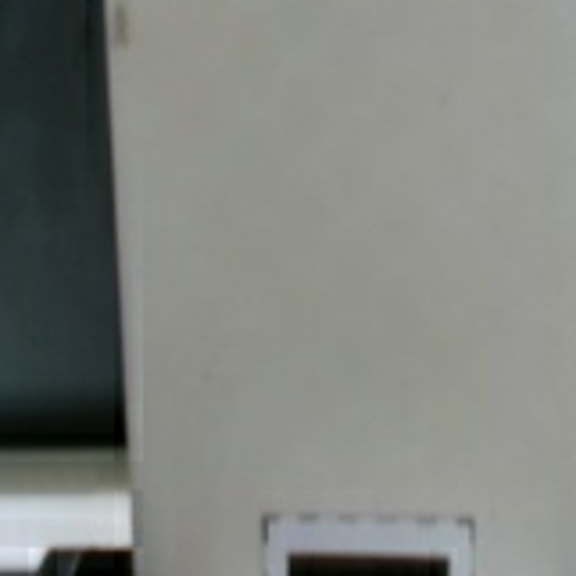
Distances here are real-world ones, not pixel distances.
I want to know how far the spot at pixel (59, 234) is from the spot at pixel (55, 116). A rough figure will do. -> 3 centimetres.
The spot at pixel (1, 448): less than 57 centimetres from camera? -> Yes.
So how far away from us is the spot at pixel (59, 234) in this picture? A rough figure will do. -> 27 centimetres.
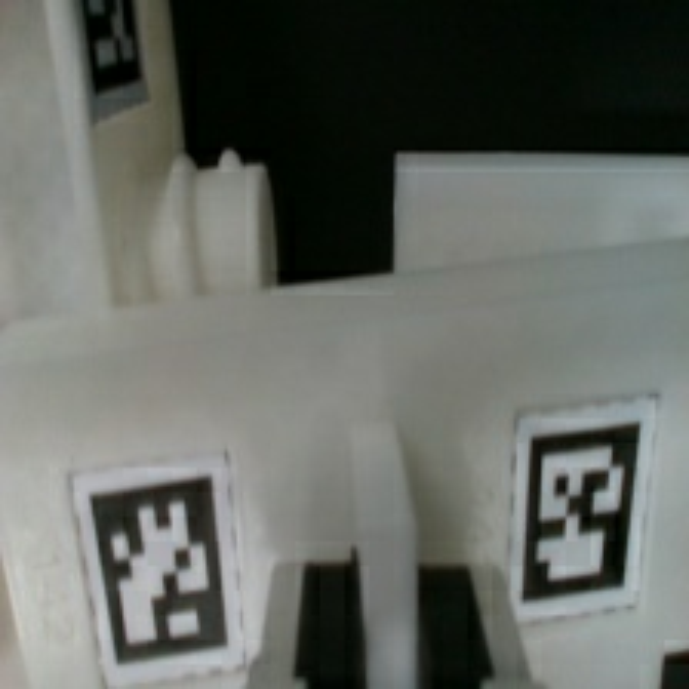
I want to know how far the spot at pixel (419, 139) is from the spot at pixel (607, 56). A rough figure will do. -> 5 centimetres.
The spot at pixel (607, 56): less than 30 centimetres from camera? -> Yes.
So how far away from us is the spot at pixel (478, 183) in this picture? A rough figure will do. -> 12 centimetres.
